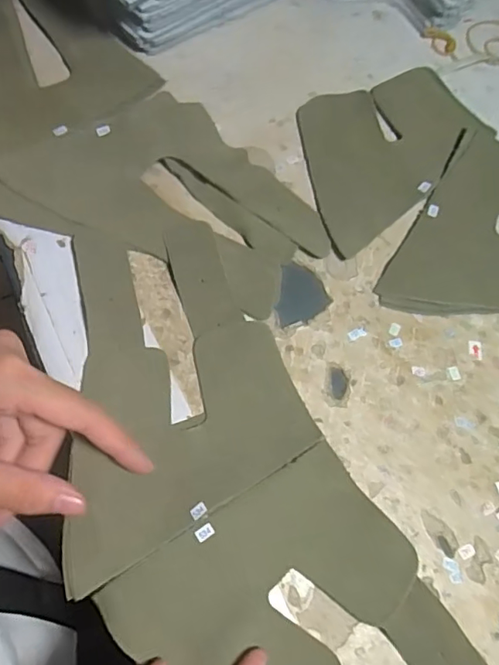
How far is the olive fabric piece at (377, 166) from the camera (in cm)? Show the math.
Edge pixels: (332, 246), (482, 124)
Actual size ≈ 12.5 cm
Size in pixels = √((482 - 332)² + (246 - 124)²) = 193 px
Focal length ≈ 530 px
Distance from the camera = focal length × actual size / size in pixels = 530 × 12.5 / 193 = 34.3 cm
